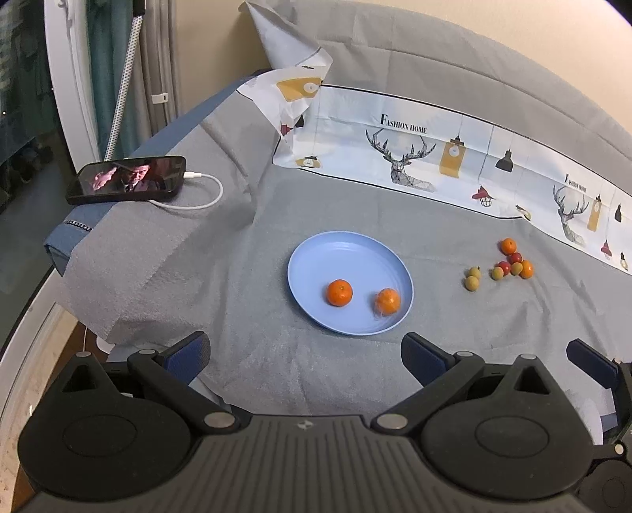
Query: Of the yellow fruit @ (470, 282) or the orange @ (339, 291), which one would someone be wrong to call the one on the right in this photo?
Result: the orange
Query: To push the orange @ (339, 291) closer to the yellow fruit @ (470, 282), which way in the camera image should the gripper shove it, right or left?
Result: right
